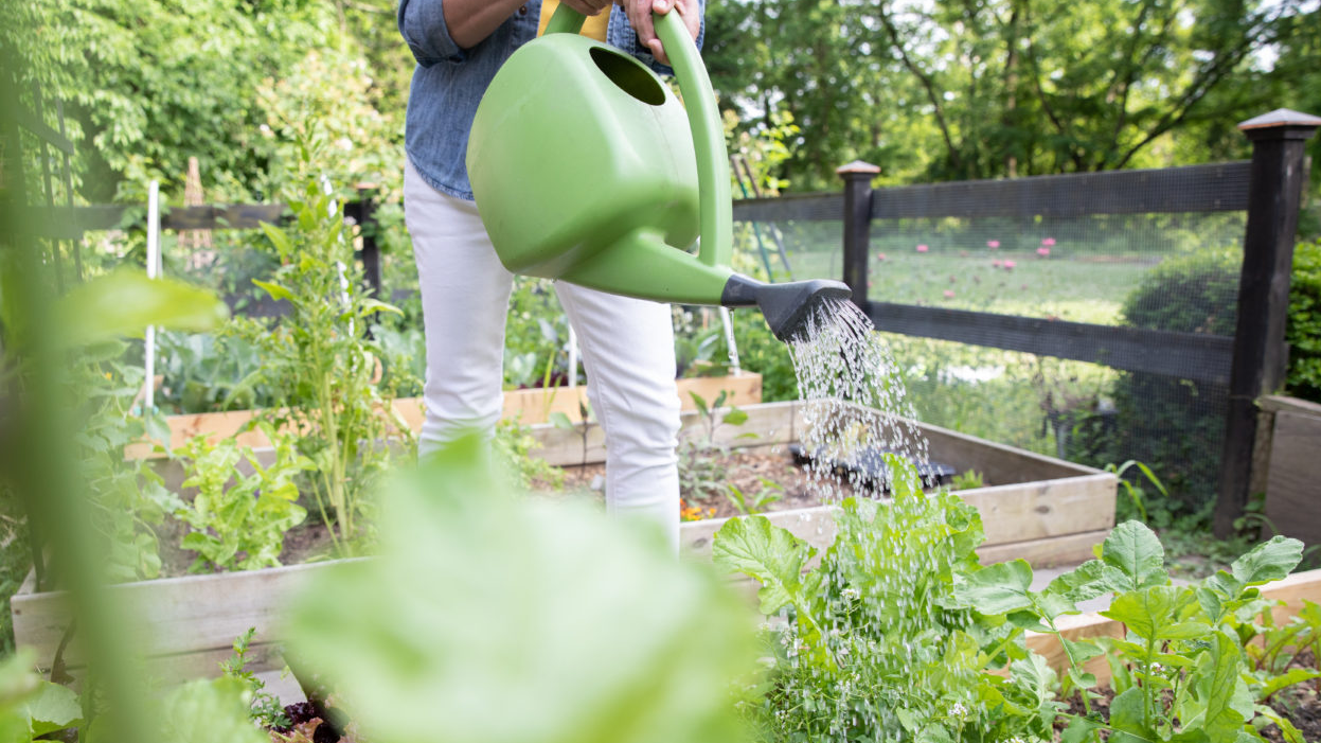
the white trousers - width (feet): 1.2
real distance the green watering can at <617, 175> to the white trousers at <597, 331> (feet): 1.4
lens-to-green watering can distance (feet): 4.0
